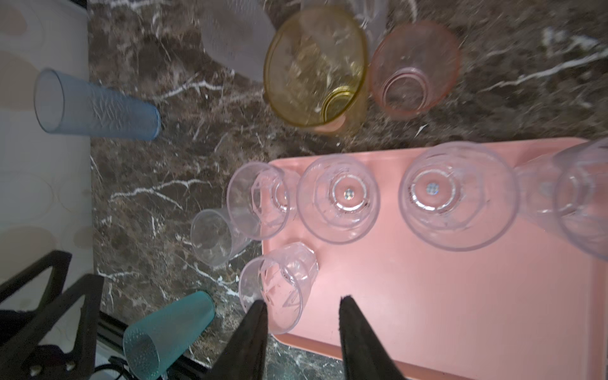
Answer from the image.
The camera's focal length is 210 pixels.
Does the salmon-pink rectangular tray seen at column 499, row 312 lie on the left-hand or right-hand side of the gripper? right
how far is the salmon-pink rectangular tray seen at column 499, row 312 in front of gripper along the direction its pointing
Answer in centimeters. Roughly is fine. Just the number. 9
